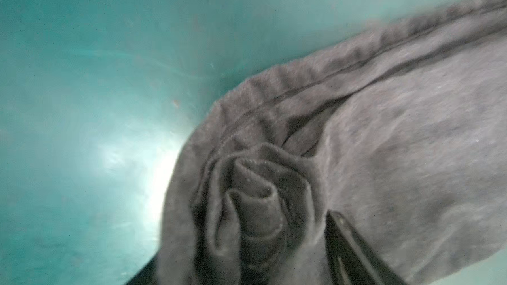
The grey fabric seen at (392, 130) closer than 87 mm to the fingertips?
No
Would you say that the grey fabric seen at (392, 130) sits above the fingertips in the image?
Yes
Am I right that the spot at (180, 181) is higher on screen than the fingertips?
Yes
